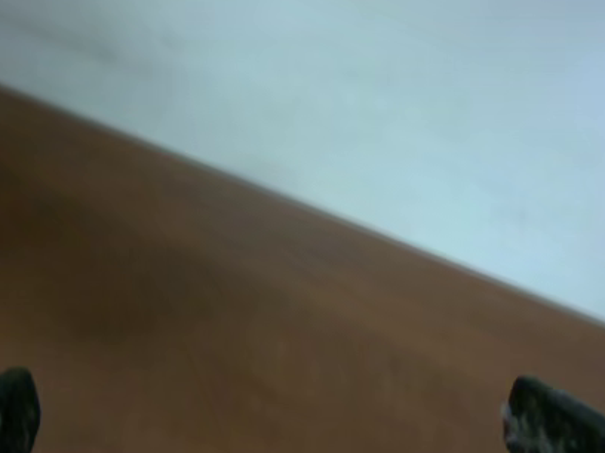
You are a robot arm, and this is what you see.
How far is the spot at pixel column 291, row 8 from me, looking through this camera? Depth: 49.8 cm.
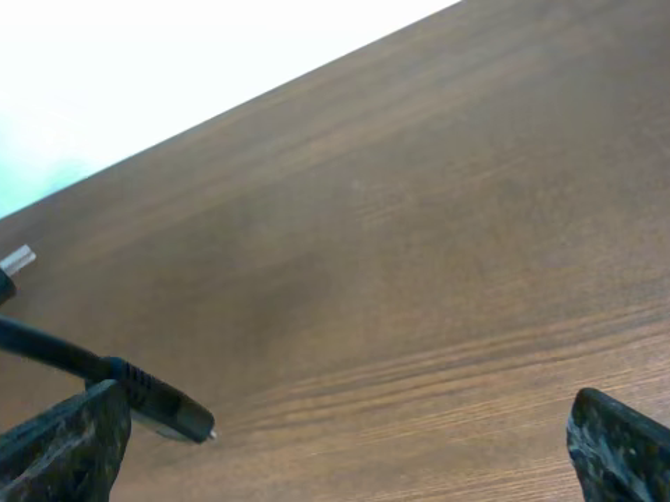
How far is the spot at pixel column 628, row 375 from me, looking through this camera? Depth: 31.3 cm.
